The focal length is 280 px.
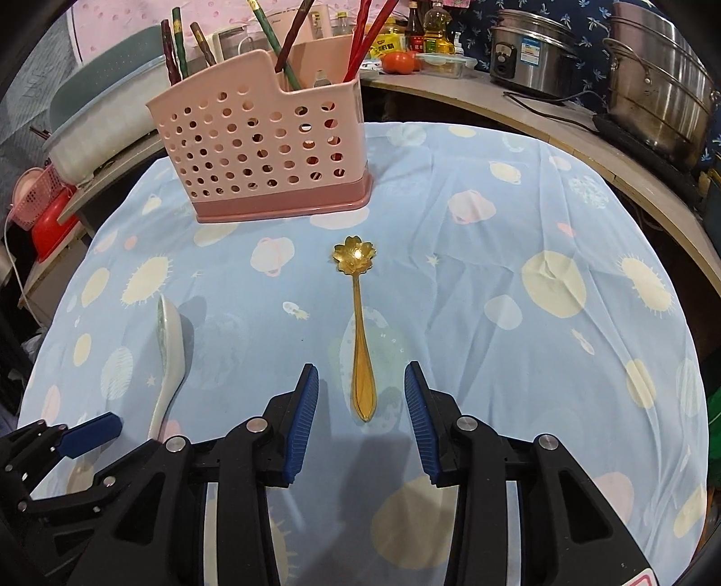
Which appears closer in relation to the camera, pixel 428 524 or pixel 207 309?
pixel 428 524

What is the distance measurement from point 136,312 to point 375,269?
20.9cm

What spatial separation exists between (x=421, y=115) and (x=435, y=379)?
66.4 centimetres

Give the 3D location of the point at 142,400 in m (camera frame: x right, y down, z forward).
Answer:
(-0.150, 0.066, 0.138)

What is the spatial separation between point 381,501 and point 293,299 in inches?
5.02

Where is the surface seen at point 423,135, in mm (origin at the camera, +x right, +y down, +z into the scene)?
(71, -199, 282)

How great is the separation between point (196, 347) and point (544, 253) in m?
0.251

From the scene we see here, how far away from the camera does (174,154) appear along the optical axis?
18.9cm

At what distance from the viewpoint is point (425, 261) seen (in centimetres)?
18.3

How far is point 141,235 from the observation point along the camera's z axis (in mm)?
254

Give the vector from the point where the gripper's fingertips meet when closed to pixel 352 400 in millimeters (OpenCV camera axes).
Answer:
(-6, 11, 4)

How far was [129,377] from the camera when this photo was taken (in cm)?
14.9

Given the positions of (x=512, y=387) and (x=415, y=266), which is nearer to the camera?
(x=512, y=387)

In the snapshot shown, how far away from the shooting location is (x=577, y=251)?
0.168 metres

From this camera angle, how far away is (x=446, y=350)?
0.143 m

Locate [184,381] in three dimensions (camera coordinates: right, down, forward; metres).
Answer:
(-0.113, 0.049, 0.146)

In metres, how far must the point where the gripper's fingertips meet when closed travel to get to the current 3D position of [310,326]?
0.051

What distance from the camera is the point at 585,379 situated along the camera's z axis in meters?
0.116

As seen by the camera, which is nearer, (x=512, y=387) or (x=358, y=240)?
(x=512, y=387)

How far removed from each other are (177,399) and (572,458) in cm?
19.5

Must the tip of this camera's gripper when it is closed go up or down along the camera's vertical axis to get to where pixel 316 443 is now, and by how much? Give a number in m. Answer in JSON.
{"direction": "down", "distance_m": 0.031}

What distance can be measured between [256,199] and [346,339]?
156mm

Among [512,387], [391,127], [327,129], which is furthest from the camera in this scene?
[391,127]

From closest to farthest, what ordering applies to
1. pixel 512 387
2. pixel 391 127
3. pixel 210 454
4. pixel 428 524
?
pixel 210 454, pixel 428 524, pixel 512 387, pixel 391 127

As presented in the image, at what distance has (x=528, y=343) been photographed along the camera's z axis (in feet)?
0.446

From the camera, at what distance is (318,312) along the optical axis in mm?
167

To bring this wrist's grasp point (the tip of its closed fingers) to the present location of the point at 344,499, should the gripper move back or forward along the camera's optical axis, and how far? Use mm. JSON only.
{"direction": "back", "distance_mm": 24}
